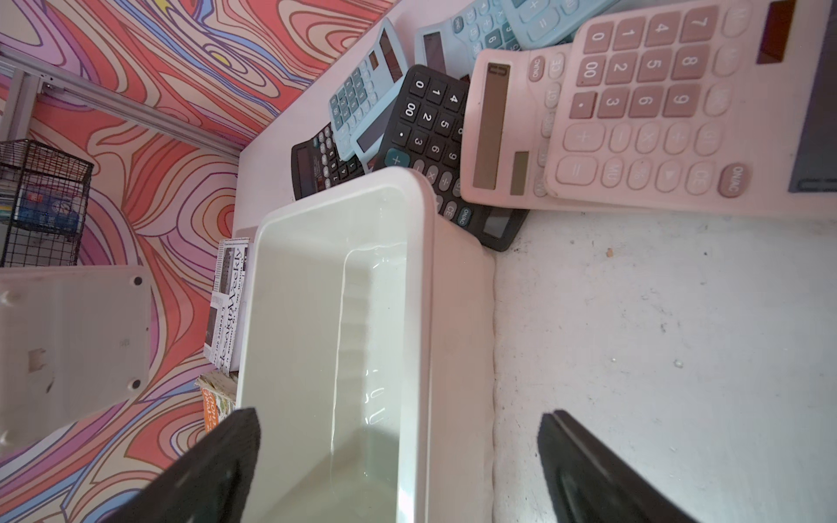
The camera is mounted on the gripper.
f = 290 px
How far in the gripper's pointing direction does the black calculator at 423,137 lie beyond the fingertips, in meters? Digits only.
0.230
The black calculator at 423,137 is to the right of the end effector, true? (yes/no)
Yes.
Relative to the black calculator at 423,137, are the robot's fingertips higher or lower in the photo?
Lower.
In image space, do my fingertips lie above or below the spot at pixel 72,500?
Above.
